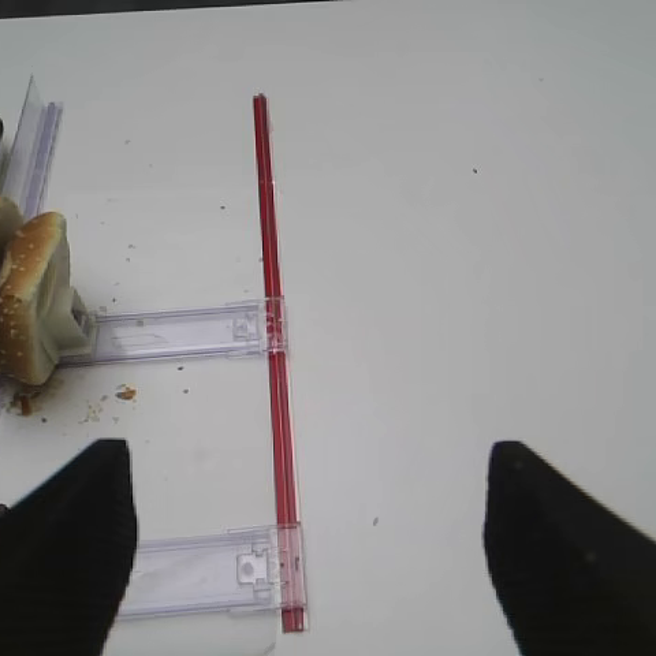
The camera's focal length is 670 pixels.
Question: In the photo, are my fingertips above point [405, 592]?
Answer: Yes.

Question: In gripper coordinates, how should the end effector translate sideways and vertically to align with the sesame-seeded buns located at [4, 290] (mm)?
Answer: Move 127 mm left and 23 mm down.

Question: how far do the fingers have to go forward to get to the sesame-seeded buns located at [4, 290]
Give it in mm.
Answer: Close to 166 mm.

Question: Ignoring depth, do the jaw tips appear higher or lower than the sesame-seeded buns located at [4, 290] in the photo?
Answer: In the photo, the jaw tips appear lower than the sesame-seeded buns located at [4, 290].

